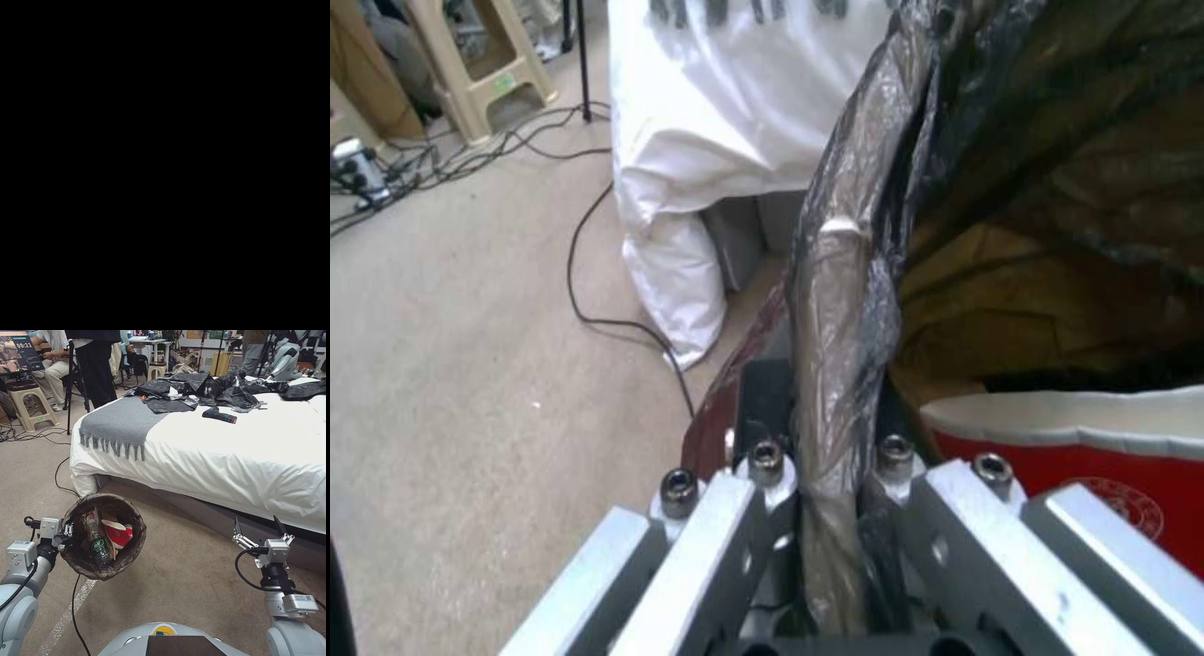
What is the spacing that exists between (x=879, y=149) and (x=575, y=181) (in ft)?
4.223

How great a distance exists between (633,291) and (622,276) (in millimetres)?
62

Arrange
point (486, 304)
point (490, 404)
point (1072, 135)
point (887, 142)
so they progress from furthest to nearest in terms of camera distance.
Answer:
point (486, 304), point (490, 404), point (1072, 135), point (887, 142)

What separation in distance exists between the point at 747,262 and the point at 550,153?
0.890 metres

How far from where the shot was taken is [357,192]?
1483 millimetres

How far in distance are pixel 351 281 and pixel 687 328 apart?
108.4cm

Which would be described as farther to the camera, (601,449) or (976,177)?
(601,449)

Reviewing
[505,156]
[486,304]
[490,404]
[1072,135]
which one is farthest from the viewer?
[505,156]

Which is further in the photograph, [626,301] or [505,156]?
[505,156]

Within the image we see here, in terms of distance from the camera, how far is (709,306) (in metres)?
0.754

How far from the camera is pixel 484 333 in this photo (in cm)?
94.6

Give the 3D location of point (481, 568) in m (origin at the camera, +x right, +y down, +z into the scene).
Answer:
(-0.416, 0.260, 0.643)

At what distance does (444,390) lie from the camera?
2.864 ft

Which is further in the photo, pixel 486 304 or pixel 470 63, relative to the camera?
pixel 470 63

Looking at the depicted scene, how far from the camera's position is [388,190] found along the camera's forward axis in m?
1.484

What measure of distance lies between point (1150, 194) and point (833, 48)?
39.9 centimetres

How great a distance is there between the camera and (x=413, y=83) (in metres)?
1.667

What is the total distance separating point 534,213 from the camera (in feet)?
3.907

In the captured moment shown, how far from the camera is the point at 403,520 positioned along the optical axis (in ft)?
2.360

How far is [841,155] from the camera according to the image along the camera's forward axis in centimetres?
11.9

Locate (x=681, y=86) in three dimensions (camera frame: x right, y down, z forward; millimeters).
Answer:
(-108, -237, 573)

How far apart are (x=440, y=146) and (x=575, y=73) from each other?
1.715 feet

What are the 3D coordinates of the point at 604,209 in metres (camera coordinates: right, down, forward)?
(-0.409, -0.230, 1.126)
